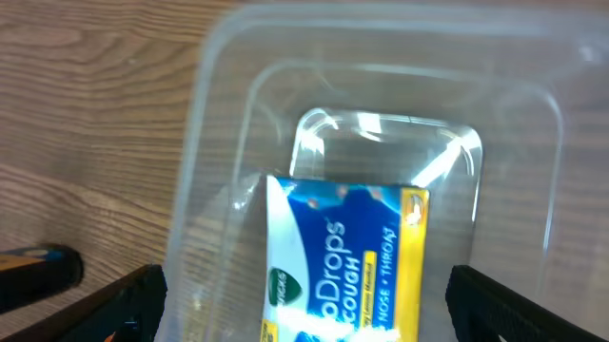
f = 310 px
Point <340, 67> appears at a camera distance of 8 in.
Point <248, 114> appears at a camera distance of 8 in.
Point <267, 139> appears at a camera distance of 8 in.
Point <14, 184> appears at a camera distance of 10 in.
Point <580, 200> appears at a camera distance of 6 in.
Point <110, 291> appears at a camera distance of 3 in.
